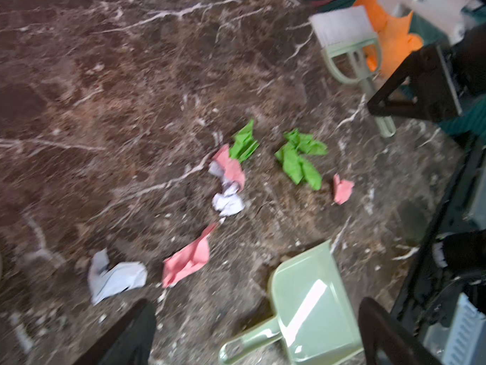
Measure how far the green scrap at pixel (245, 144) is from the gripper's fingertips. Round it.
=> 11 in.
Measure how far the pale green dustpan at pixel (314, 322) is from the gripper's fingertips. Round it.
=> 10 in.
